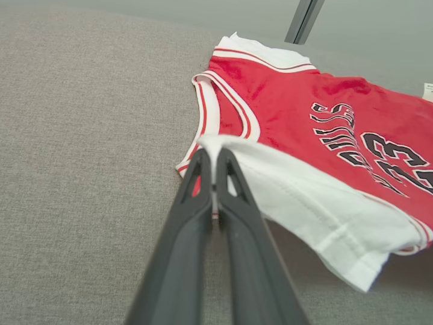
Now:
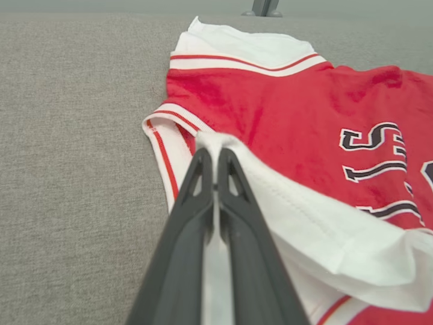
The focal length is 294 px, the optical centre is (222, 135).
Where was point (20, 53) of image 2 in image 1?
[124, 34]
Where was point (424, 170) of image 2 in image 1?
[362, 136]
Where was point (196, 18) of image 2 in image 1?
[235, 33]
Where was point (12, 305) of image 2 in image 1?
[118, 135]
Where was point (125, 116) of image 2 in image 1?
[182, 75]
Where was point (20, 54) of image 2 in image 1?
[124, 35]
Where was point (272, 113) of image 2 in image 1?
[270, 88]
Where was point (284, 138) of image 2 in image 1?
[274, 101]
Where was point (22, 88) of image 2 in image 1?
[126, 51]
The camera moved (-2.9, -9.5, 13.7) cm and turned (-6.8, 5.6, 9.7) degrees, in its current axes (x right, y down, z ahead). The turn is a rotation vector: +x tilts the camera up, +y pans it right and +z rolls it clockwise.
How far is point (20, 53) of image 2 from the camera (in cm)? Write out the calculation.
Same point in image 1: (124, 34)
Lens distortion: too large to triangulate
Estimated depth: about 26.2 cm
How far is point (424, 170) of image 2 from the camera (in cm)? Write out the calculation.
Same point in image 1: (362, 136)
Lens distortion: small
Corrected for the turn = (362, 136) rotated by (6.8, -5.6, -9.7) degrees = (325, 81)
Parallax in x = 325 - 424 = -99 px
Pixels from centre = 325 - 222 = 103 px
Depth = (focal length * move right - pixels from centre * move ahead) / parallax = (294 * (-2.9) - 103 * 13.7) / (-99) = (-852.6 - 1411.1) / (-99) = -2263.7 / (-99) = 22.9 cm
